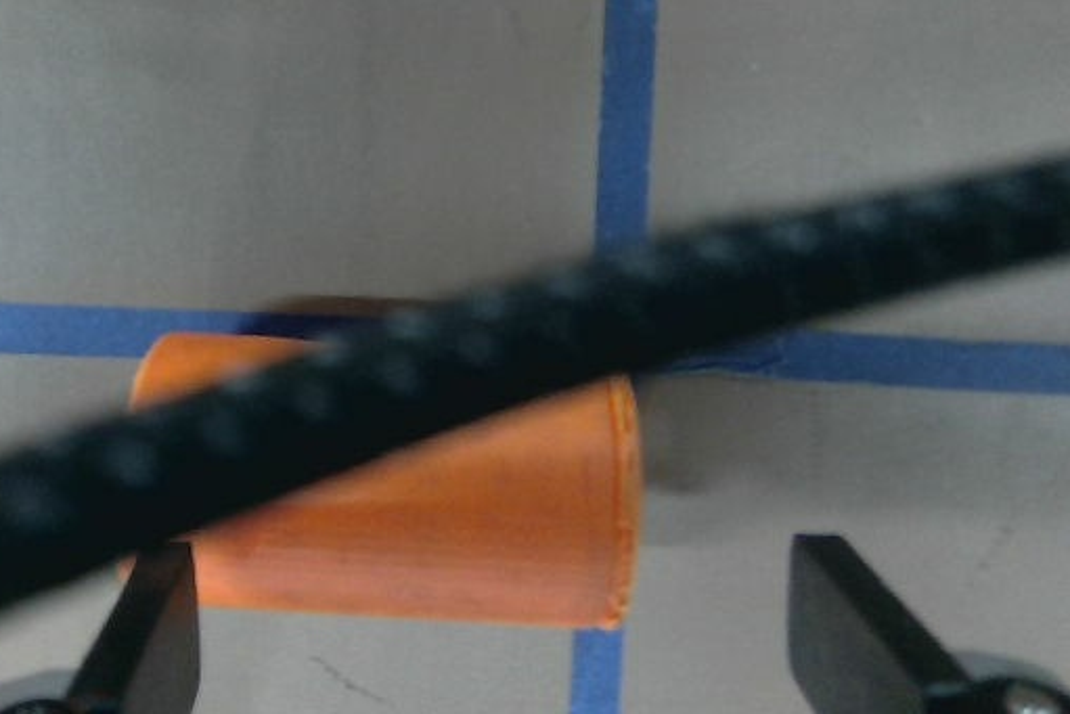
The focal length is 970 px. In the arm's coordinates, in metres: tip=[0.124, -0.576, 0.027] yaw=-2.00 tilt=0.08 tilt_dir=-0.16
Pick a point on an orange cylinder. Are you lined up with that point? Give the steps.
Orange cylinder: pixel (426, 516)
Where the gripper would land: (485, 563)
Error right in the picture ~ -0.010 m
Error up in the picture ~ 0.010 m
Picture right, in the arm's axes = (cos(yaw), sin(yaw)) = (cos(-2.00), sin(-2.00)) = (-0.416, -0.909)
Picture up, in the arm's axes = (-sin(yaw), cos(yaw)) = (0.909, -0.416)
Move = error right * picture right + error up * picture up = -0.010 * (-0.416, -0.909) + 0.010 * (0.909, -0.416) = (0.013, 0.005) m
New position = tip + move = (0.124, -0.576) + (0.013, 0.005) = (0.137, -0.571) m
Distance to move = sqrt(0.013**2 + 0.005**2) = 0.014 m
Lined up (within 0.02 m)? 0.014 < 0.02, so yes
